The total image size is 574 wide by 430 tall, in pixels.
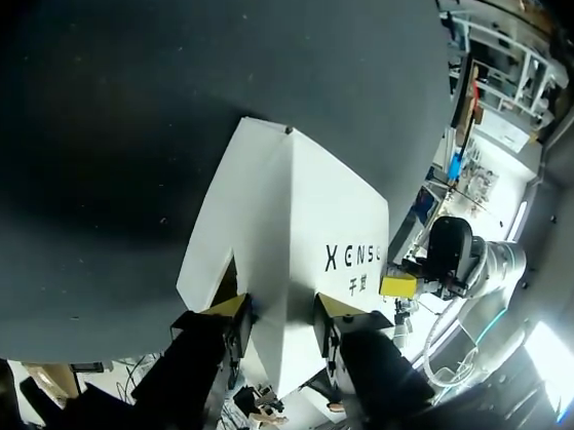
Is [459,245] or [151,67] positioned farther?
[459,245]

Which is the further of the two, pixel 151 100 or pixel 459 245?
pixel 459 245

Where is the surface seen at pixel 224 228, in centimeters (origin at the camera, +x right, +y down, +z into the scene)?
(-3.5, 0.7, 11.9)

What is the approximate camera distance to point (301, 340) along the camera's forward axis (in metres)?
0.109

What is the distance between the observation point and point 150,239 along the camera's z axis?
0.118 m

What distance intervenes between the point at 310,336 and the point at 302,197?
82 millimetres

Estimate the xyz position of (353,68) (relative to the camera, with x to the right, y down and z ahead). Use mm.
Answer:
(62, -136, 159)

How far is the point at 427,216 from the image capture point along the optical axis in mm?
3444

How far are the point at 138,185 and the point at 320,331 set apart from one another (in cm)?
12.2

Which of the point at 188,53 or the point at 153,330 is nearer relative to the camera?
the point at 188,53

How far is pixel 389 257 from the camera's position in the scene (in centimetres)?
108.5

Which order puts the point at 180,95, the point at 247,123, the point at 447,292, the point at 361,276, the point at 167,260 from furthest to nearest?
the point at 447,292 → the point at 361,276 → the point at 167,260 → the point at 247,123 → the point at 180,95

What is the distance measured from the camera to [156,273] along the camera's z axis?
0.131 meters

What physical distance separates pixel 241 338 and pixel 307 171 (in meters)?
0.087

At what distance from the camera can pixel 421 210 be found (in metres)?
3.518

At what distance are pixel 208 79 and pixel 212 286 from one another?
12.1cm

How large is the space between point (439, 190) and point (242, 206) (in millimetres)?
4335

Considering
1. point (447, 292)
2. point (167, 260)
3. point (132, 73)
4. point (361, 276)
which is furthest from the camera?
point (447, 292)

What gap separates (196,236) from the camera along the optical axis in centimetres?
13.5

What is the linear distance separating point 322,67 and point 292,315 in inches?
6.80

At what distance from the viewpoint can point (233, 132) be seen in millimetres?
124

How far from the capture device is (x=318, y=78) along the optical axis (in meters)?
0.142

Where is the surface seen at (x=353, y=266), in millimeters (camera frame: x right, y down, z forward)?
(52, 39, 159)
